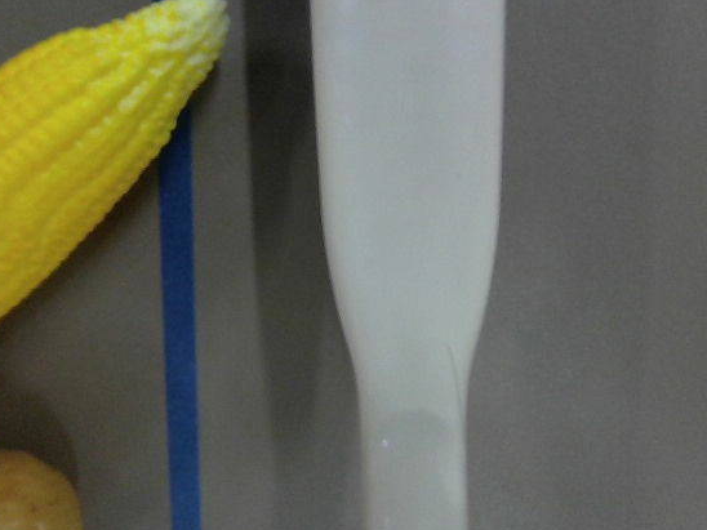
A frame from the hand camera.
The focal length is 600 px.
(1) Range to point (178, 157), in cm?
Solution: About 17.6 cm.
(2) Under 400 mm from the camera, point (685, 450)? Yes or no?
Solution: Yes.
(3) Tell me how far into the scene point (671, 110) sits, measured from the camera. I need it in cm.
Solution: I'd estimate 17.9 cm.
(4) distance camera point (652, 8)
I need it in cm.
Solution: That's 17.2 cm.
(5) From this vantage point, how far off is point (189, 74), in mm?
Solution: About 150 mm.
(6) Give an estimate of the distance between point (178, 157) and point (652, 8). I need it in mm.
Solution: That's roughly 146 mm.
